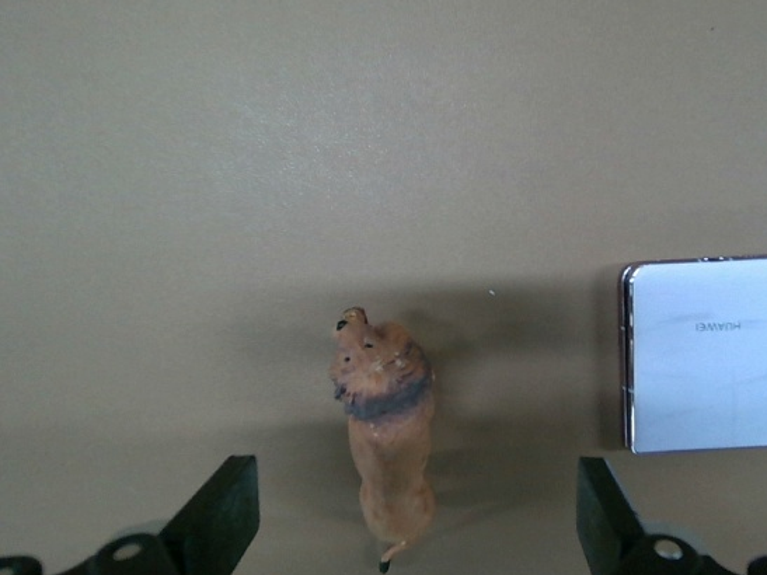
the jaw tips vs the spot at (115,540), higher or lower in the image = higher
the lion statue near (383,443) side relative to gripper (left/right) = left
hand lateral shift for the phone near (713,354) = right by 12 cm
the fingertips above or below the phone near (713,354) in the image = below
